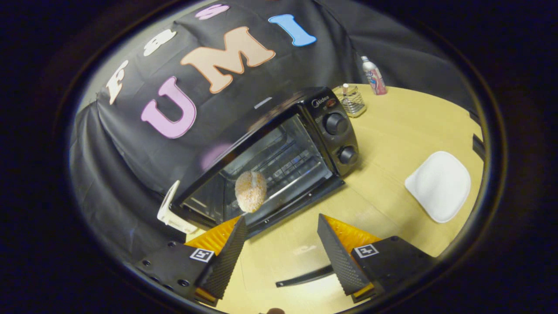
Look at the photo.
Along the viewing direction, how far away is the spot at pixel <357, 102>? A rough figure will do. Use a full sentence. Seen from the camera, the spot at pixel <357, 102> lies at a depth of 0.37 m.
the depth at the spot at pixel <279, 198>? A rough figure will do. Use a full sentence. The spot at pixel <279, 198> appears at a camera distance of 0.26 m.
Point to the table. <392, 131>
